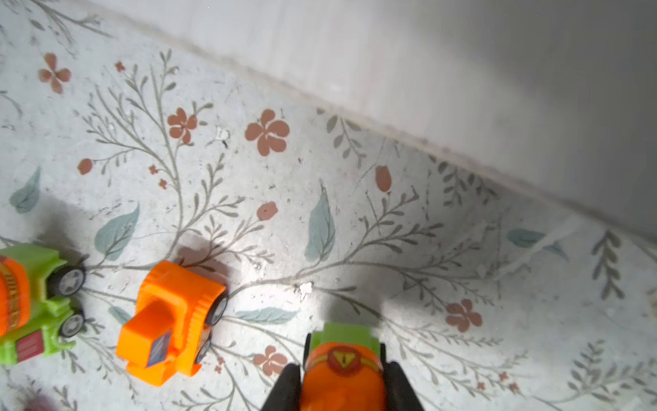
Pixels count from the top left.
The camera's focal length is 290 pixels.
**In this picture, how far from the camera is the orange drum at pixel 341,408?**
3 inches.

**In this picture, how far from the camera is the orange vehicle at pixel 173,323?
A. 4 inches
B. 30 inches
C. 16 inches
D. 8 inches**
A. 4 inches

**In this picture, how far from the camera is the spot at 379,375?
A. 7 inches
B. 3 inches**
B. 3 inches

